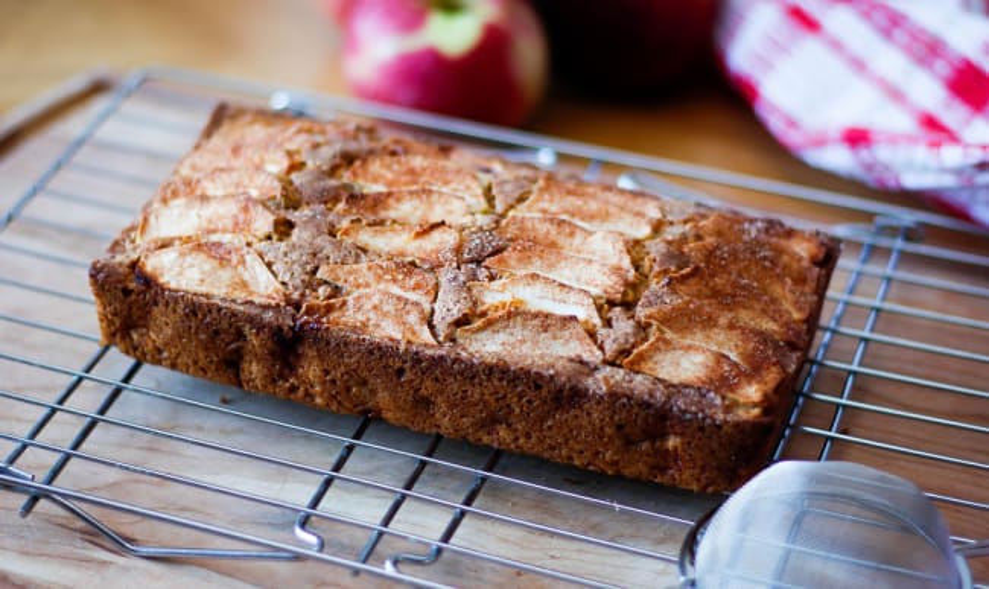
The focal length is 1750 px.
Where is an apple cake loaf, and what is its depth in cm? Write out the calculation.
Pixel: (467, 300)
Edge pixels: (120, 239), (802, 361)
Size in the image = sqrt((802 - 120)^2 + (361 - 239)^2) = 693 px
True size: about 21.0 cm
Distance = focal length * true size / size in the image = 1750 * 21.0 / 693 = 53.0 cm
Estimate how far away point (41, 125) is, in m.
0.702
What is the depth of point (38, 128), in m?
0.700
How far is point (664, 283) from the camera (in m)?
0.530
